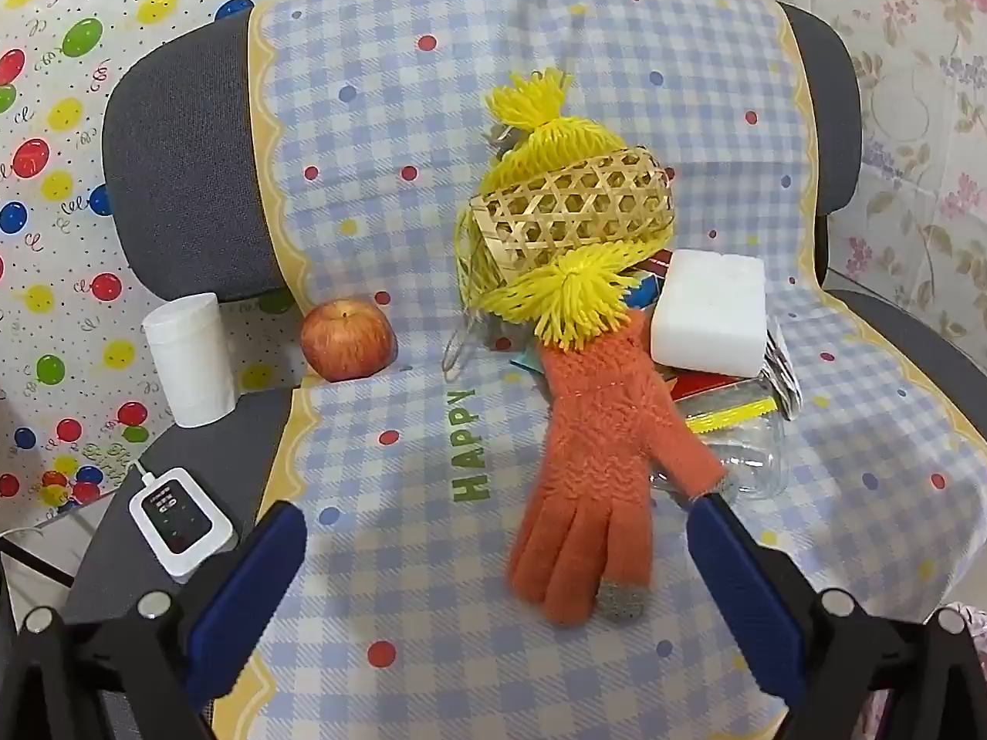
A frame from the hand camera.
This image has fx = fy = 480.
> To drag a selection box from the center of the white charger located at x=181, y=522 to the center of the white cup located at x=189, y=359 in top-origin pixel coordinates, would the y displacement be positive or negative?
negative
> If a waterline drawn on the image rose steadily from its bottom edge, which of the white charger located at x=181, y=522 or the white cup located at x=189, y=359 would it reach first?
the white charger
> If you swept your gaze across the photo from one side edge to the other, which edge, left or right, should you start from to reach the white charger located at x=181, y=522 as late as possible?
right
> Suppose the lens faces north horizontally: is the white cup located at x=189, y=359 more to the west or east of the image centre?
west
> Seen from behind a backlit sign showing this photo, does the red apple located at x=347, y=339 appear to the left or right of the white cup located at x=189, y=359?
left
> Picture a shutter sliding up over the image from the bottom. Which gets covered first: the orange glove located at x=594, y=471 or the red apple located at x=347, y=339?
the orange glove
